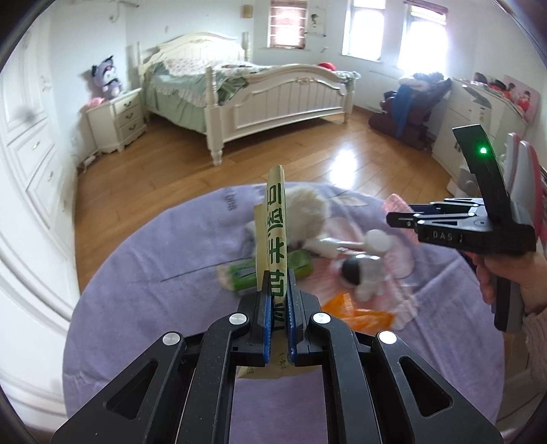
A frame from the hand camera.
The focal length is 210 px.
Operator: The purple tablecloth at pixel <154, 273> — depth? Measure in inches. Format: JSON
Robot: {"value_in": 8.0}
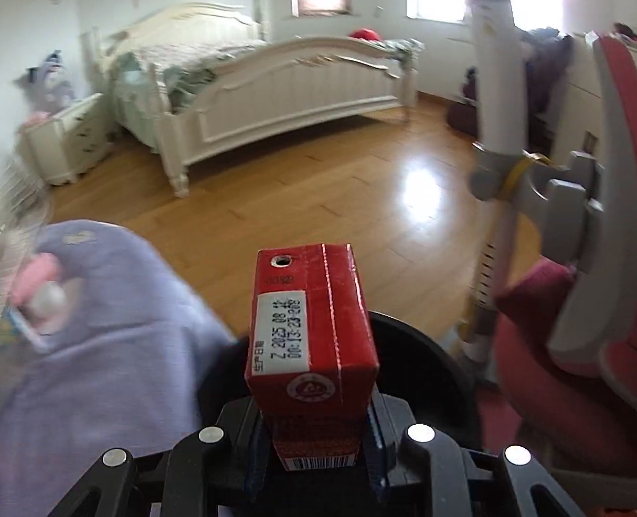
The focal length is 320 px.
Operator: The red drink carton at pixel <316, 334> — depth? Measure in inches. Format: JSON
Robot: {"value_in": 3.0}
